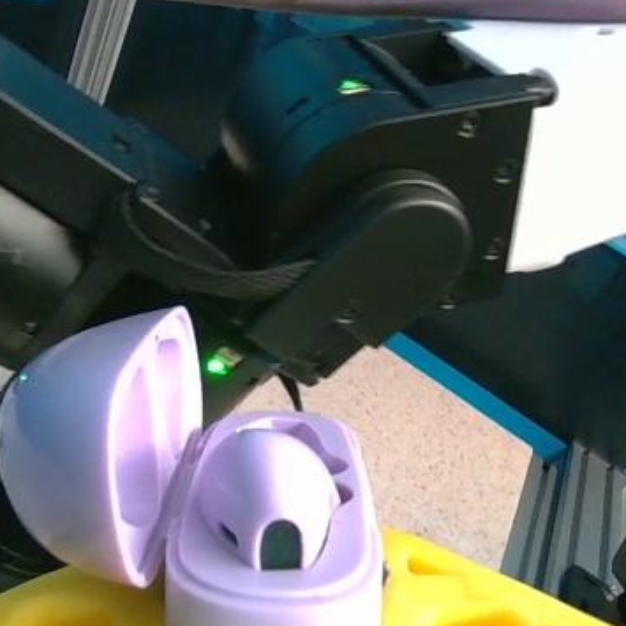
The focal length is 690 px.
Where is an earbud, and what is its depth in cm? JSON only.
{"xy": [267, 487], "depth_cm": 6.0}
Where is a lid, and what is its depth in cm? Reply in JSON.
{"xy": [97, 418], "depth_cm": 6.1}
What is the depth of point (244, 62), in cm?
79.6
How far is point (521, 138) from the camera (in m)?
0.16
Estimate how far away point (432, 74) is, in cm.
18.7
